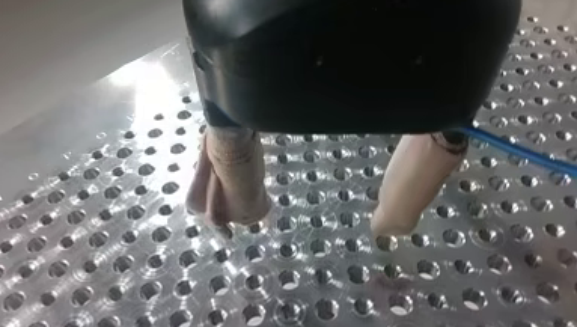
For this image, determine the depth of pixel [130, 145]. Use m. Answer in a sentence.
From the viewpoint of this photo, pixel [130, 145] is 0.253 metres away.
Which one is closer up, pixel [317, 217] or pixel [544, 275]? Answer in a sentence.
Measured from the camera, the closer of pixel [317, 217] and pixel [544, 275] is pixel [544, 275].
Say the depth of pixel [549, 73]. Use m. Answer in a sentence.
Relative to the camera, pixel [549, 73] sits at a depth of 0.265 metres.
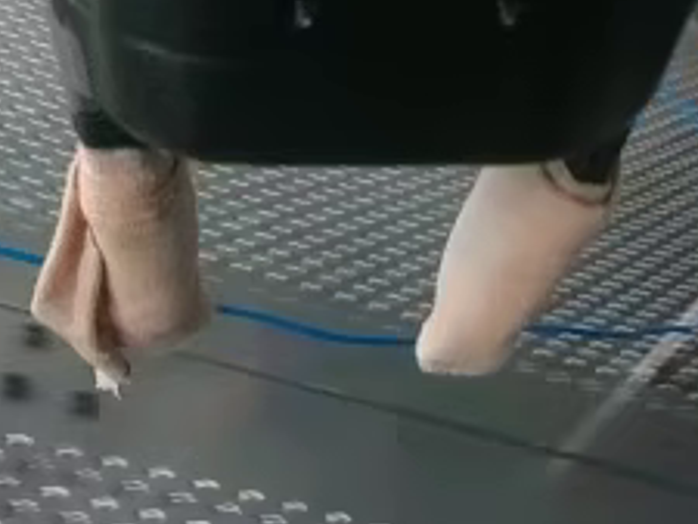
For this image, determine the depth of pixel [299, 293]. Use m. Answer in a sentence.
From the viewpoint of this photo, pixel [299, 293] is 0.503 metres away.
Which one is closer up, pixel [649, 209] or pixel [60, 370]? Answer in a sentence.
Measured from the camera, the closer of pixel [649, 209] and pixel [60, 370] is pixel [60, 370].
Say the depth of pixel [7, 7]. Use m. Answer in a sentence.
Relative to the camera, pixel [7, 7] sits at a depth of 0.596 metres.
